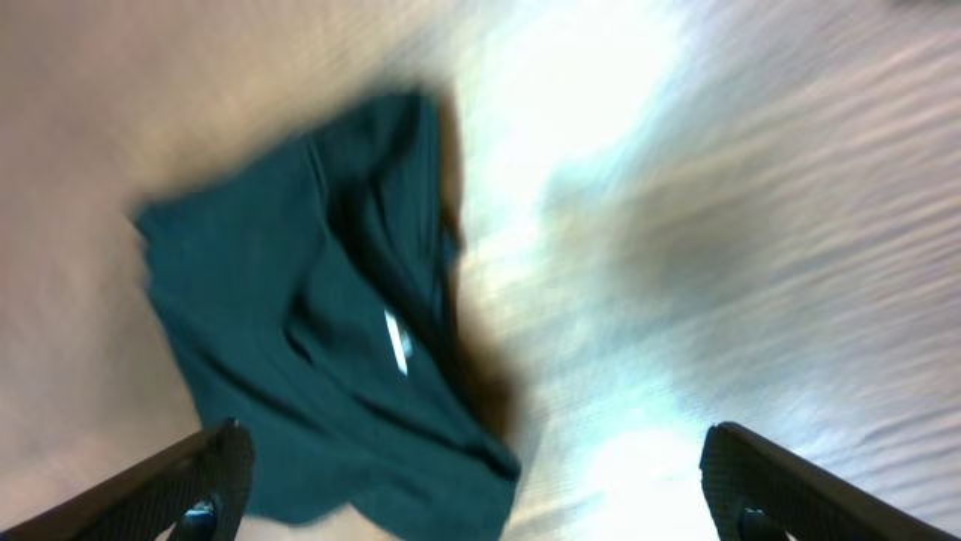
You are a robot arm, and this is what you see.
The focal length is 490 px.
distance from fingertips to the black garment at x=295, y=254? A rough figure will do.

23 centimetres

